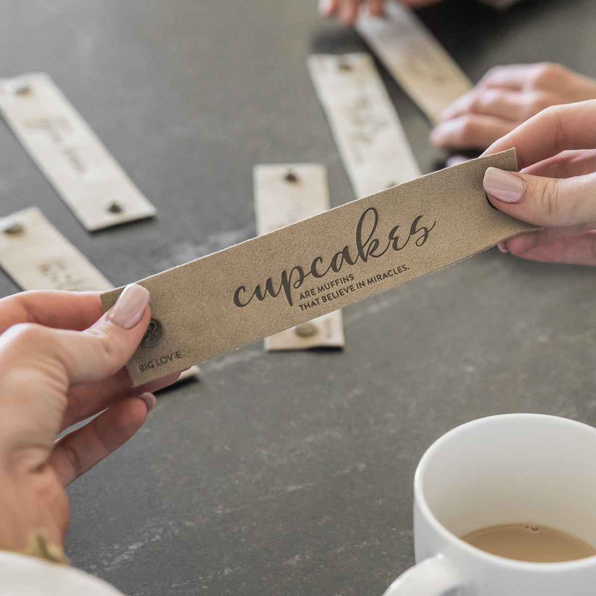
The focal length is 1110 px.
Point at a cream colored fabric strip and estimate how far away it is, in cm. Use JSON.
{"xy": [362, 122], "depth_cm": 69.9}
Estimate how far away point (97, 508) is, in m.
0.458
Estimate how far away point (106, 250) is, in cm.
58.9
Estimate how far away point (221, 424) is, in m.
0.495
